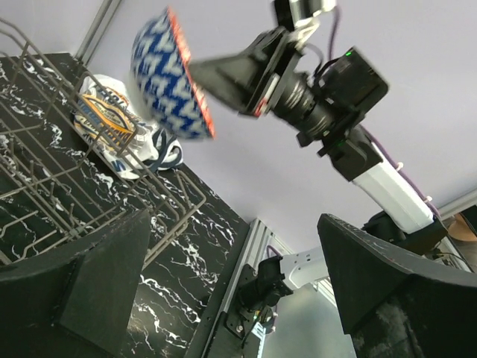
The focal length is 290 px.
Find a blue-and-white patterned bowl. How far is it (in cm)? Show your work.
Position in the image: (174, 100)
Opposite edges: (147, 21), (186, 138)
Size in pixels = sqrt((186 - 147)**2 + (138 - 21)**2) = 123 px
Actual size ~ 9.6 cm
Depth = focal length * actual size / size in pixels = 290 * 9.6 / 123 = 22.6 cm
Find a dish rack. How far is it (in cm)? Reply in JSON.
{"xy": [39, 182], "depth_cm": 51.2}
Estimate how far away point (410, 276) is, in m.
0.07
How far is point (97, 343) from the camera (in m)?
0.09
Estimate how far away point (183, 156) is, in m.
0.94
